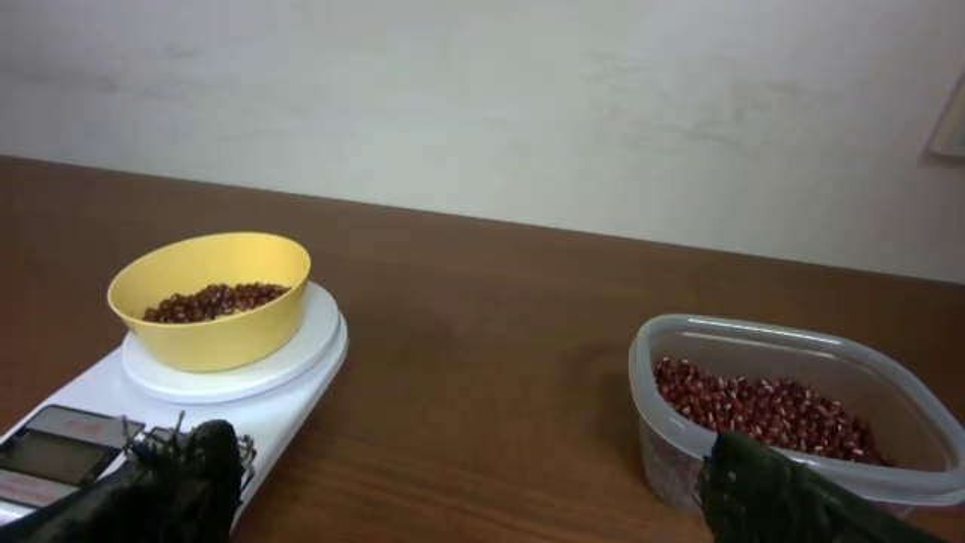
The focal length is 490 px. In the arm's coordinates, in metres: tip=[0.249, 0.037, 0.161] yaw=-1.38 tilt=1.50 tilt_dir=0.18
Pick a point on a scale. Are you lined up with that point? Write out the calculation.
Scale: pixel (62, 447)
Going straight down, the gripper lands: below the picture
Offset right in the picture ≈ -0.229 m
Offset up in the picture ≈ 0.127 m
Picture right, in the arm's axes = (cos(yaw), sin(yaw)) = (cos(-1.38), sin(-1.38)) = (0.190, -0.982)
Picture up, in the arm's axes = (-sin(yaw), cos(yaw)) = (0.982, 0.190)
Move = offset right * picture right + offset up * picture up = -0.229 * (0.190, -0.982) + 0.127 * (0.982, 0.190) = (0.081, 0.249) m
Target = tip + move = (0.249, 0.037) + (0.081, 0.249) = (0.330, 0.286) m
Length of the move = sqrt(0.081^2 + 0.249^2) = 0.262 m
Lined up (within 0.02 m)? 0.262 >= 0.02, so no
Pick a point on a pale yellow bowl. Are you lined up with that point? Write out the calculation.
Pale yellow bowl: pixel (222, 344)
Going straight down, the gripper lands: below the picture
Offset right in the picture ≈ -0.149 m
Offset up in the picture ≈ 0.168 m
Picture right, in the arm's axes = (cos(yaw), sin(yaw)) = (cos(-1.38), sin(-1.38)) = (0.190, -0.982)
Picture up, in the arm's axes = (-sin(yaw), cos(yaw)) = (0.982, 0.190)
Move = offset right * picture right + offset up * picture up = -0.149 * (0.190, -0.982) + 0.168 * (0.982, 0.190) = (0.137, 0.178) m
Target = tip + move = (0.249, 0.037) + (0.137, 0.178) = (0.386, 0.215) m
Length of the move = sqrt(0.137^2 + 0.178^2) = 0.225 m
Lined up (within 0.02 m)? 0.225 >= 0.02, so no
